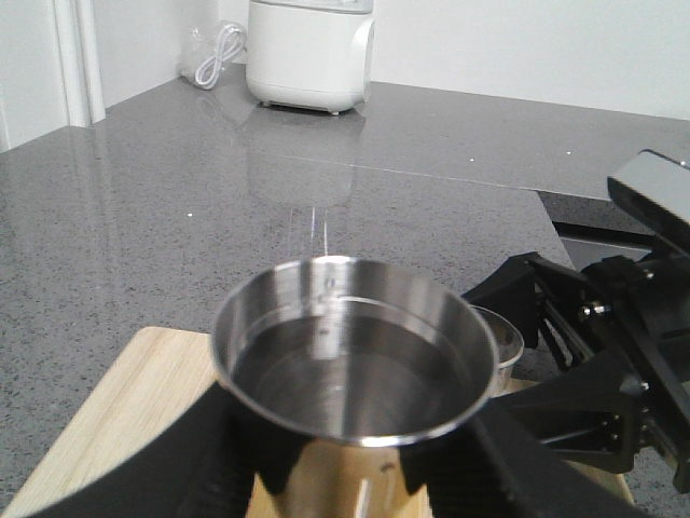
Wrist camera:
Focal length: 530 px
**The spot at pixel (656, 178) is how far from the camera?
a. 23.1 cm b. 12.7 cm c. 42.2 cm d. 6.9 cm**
a. 23.1 cm

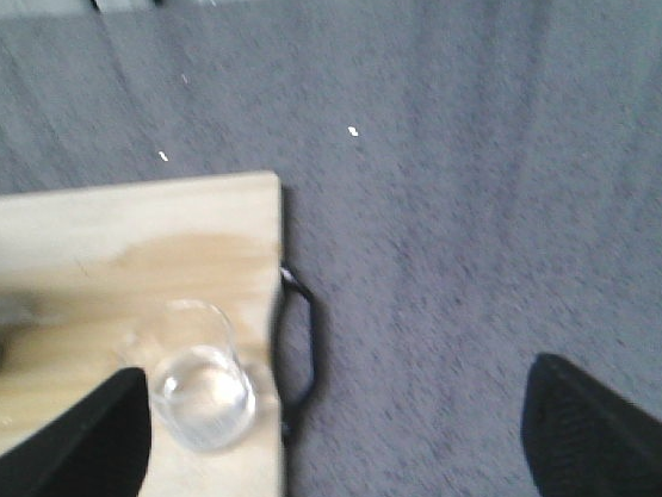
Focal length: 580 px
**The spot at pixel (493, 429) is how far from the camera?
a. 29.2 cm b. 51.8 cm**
a. 29.2 cm

